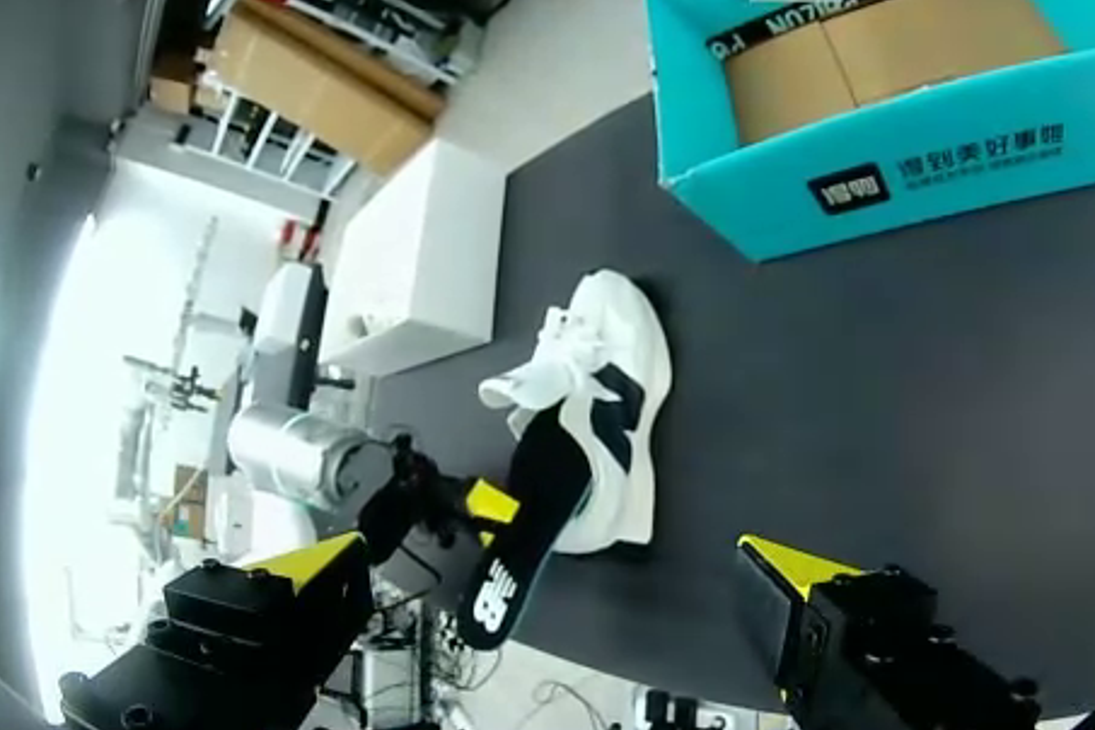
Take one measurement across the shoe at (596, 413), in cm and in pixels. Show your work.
Real size ≈ 23.7 cm
Endpoints: (548, 313), (652, 529)
Size in the image = √((652 − 548)² + (529 − 313)²) = 240 px
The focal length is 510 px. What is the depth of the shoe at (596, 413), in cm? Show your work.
Distance from the camera = focal length × real size / size in the image = 510 × 23.7 / 240 = 50.4 cm
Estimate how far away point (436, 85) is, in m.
3.401
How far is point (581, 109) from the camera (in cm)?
205.0
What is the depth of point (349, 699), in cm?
172.4
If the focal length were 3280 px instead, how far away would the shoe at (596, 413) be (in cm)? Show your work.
Distance from the camera = focal length × real size / size in the image = 3280 × 23.7 / 240 = 323.9 cm
